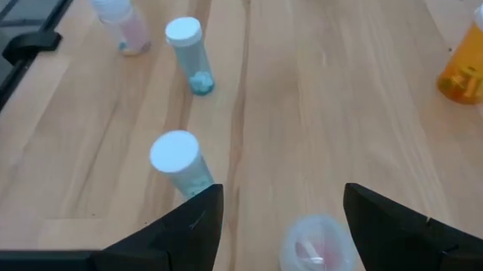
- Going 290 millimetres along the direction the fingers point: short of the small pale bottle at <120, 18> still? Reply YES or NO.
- NO
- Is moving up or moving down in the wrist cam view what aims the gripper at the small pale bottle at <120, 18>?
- Up
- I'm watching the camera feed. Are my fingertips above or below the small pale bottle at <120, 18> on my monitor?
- Below
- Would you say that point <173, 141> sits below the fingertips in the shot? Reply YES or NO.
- NO
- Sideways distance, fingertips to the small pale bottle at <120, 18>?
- 135 millimetres to the left
